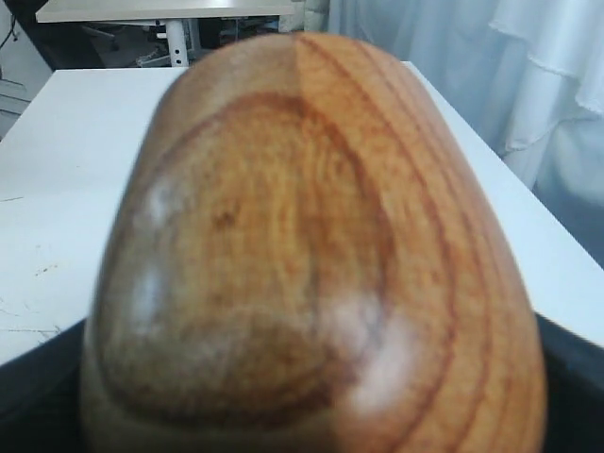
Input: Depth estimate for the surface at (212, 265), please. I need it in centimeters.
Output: It's 6.5 centimeters away.
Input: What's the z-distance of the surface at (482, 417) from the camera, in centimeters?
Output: I'd estimate 6.6 centimeters.
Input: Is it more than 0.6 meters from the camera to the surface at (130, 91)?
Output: Yes.
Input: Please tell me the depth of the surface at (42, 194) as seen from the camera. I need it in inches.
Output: 21.8 inches, roughly.
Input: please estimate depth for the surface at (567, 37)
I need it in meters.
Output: I'd estimate 0.715 meters.
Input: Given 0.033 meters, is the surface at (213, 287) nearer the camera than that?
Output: No.
